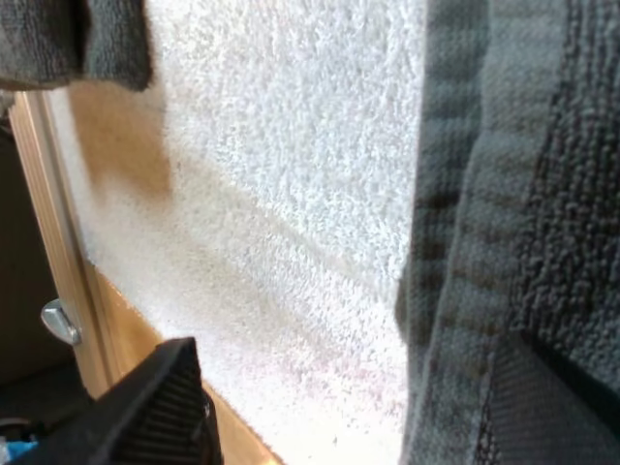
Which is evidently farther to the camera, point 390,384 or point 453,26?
point 390,384

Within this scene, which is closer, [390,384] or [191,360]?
[191,360]

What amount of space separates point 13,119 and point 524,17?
56.3 cm

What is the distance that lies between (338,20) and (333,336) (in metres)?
0.119

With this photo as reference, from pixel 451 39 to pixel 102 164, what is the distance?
0.943 ft

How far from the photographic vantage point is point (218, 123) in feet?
0.790

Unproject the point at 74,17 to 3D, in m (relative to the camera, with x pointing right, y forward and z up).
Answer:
(-0.115, 0.282, 0.106)

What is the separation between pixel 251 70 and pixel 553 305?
0.131 meters

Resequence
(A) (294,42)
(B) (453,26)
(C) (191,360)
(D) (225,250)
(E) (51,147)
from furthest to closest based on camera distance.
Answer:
(E) (51,147) → (D) (225,250) → (A) (294,42) → (B) (453,26) → (C) (191,360)

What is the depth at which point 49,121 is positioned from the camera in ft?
1.697

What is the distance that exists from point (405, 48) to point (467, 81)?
0.067 feet

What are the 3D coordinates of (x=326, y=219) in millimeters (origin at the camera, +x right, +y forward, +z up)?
(3, 207, 8)

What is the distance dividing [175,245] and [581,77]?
0.810ft

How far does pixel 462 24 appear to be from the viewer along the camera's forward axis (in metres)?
0.138

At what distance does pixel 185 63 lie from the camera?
0.801 ft

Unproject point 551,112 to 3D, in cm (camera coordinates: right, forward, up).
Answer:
(5.0, 12.8, 2.8)

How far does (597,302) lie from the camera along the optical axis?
0.441 feet

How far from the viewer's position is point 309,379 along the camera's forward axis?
0.856 feet

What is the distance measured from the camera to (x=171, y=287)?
0.357 metres

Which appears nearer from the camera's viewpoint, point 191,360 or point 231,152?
point 191,360

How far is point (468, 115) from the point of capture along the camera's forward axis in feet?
0.478

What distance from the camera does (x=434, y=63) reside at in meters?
0.146

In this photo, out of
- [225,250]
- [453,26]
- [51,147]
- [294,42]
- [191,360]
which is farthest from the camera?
[51,147]
